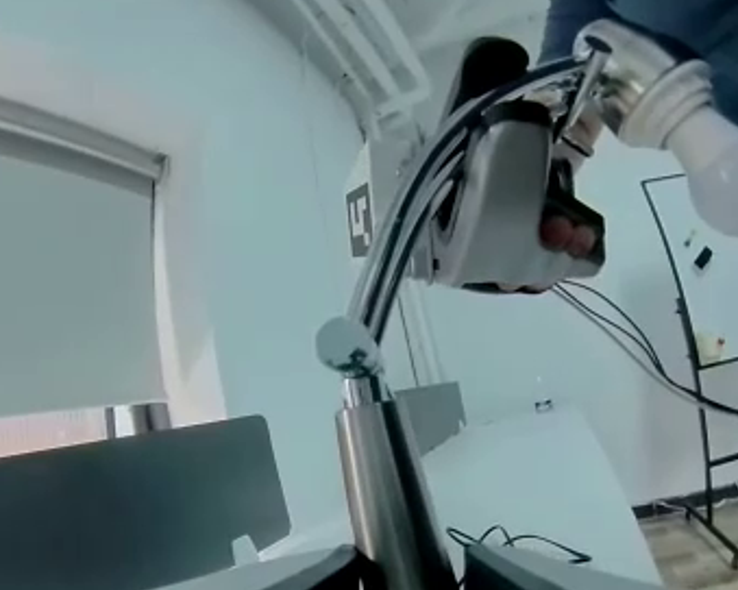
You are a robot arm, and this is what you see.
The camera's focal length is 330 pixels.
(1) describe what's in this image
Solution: A tilted view up a silver metal tube with curved arms and a white bulb at the end, with a hand holding a grey and black device behind it, plus desk dividers, a window blind and a black-framed board in a white room.
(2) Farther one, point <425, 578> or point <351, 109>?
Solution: point <351, 109>
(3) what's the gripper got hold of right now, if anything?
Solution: It looks like it's gripping or touching an upright silver metal tube at the bottom of the view.
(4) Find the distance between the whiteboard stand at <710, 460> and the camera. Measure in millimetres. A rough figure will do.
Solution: ~913 mm
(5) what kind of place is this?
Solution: a white-walled office or lab-like room
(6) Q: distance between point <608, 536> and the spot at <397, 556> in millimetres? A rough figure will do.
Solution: ~402 mm
